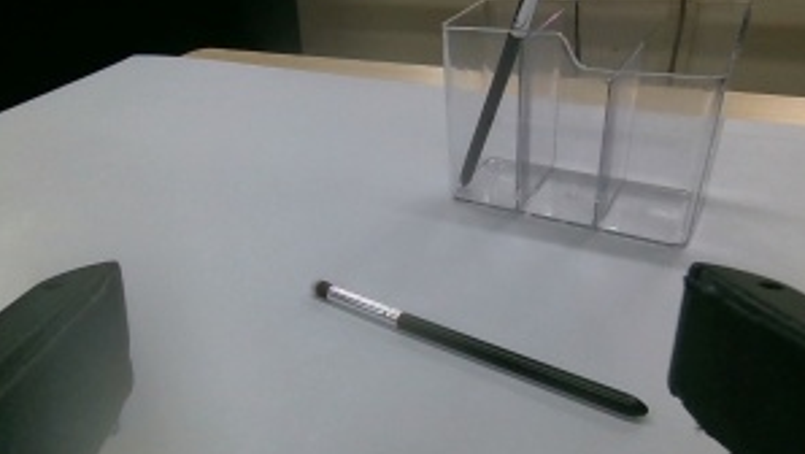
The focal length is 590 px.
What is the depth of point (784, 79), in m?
1.293
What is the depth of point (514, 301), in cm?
26.7
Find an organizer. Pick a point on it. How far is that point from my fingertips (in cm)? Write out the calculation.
Where the fingertips would meet: pixel (394, 278), depth ≈ 11.2 cm
Organizer: pixel (598, 155), depth ≈ 27.8 cm
Ahead = object depth − fingertip depth = 27.8 − 11.2 = 16.6 cm
Right of the fingertips ≈ 11.0 cm
Down from the fingertips ≈ -4.9 cm
Straight-line distance = √(ahead² + right² + down²) = √(16.6² + 11.0² + (-4.9)²) = 20.5 cm
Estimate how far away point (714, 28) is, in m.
0.273
